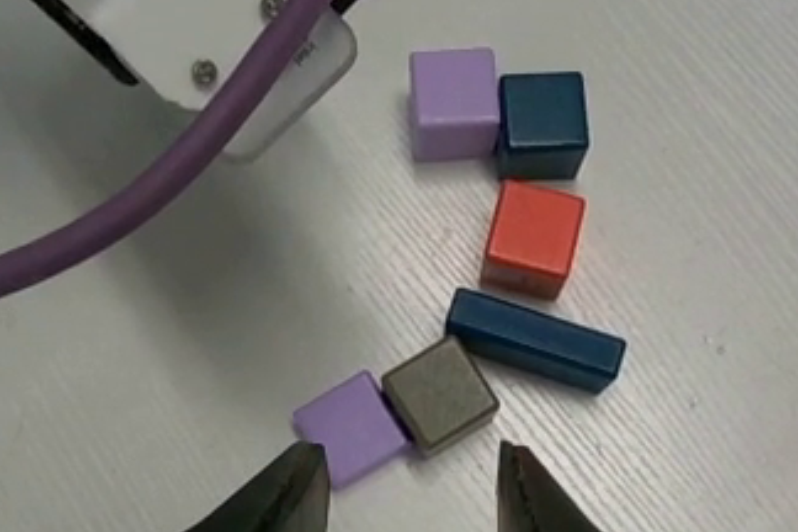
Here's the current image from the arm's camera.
### Which vertical line of a 3x3 composition grid lies farther from the red-orange cube seen at (535, 230): left or right?
Left.

### Which side should I shove the dark blue cube seen at (540, 102) from, left or right, so it slides out of the frame across the more distant side edge?
Right.

